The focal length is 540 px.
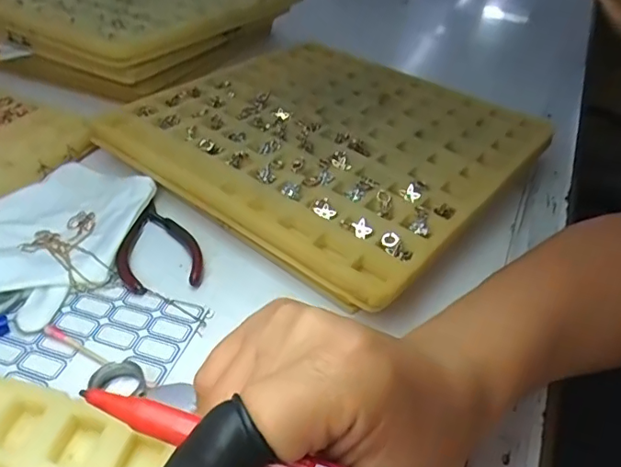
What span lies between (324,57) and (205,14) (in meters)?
0.116

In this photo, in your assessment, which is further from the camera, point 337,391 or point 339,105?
point 339,105

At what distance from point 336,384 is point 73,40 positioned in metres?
0.396

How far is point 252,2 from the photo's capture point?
517 mm

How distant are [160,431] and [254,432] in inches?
1.43

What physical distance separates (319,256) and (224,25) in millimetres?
311

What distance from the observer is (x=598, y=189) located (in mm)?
1206

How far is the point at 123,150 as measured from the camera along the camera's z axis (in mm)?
369

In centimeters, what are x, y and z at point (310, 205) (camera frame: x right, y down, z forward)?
(0.0, -1.7, 32.8)

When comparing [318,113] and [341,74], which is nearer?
[318,113]

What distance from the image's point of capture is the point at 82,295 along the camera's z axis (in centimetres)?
30.0

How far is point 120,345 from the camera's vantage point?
27.6 centimetres

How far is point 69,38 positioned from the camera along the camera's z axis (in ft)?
1.404

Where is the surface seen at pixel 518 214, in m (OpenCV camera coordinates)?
(0.148, -0.013, 0.382)

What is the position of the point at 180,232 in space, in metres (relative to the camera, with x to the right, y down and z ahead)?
(-0.083, -0.001, 0.342)

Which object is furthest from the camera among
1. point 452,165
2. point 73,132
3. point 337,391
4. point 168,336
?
point 73,132

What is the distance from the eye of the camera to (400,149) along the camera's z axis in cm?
38.7

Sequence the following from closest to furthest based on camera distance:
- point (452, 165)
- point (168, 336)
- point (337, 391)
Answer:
1. point (337, 391)
2. point (168, 336)
3. point (452, 165)

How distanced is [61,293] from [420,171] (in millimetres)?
236

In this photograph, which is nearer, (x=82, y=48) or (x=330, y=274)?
(x=330, y=274)

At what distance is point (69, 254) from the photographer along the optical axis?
0.311 meters

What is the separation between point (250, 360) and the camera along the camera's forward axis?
17.4 cm
